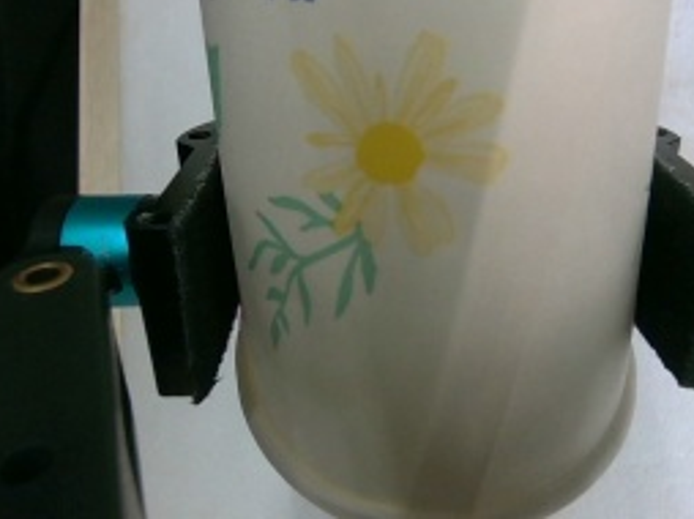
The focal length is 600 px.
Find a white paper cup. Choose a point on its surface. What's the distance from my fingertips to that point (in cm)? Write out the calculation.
Where the fingertips would meet: at (420, 225), depth ≈ 11.2 cm
White paper cup: at (411, 162), depth ≈ 6.7 cm
Ahead = object depth − fingertip depth = 6.7 − 11.2 = -4.5 cm
Right of the fingertips ≈ -0.5 cm
Down from the fingertips ≈ -1.0 cm
Total distance = √(ahead² + right² + down²) = √((-4.5)² + (-0.5)² + (-1.0)²) = 4.6 cm
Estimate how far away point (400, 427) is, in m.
0.079
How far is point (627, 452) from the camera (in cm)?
17.3
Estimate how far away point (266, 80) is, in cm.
6.8
